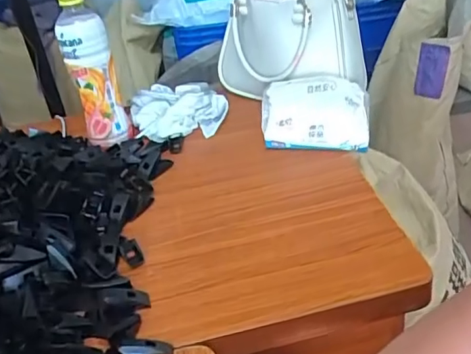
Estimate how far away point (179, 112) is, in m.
0.75
